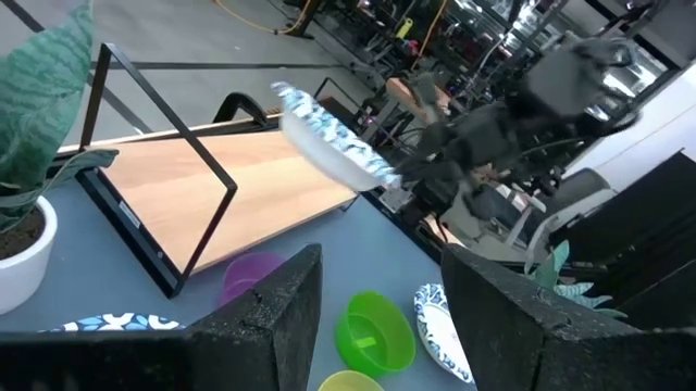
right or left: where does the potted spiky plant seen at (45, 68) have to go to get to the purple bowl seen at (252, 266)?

right

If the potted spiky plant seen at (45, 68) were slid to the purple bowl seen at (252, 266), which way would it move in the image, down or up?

down

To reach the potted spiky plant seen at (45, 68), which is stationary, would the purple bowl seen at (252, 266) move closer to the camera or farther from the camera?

closer

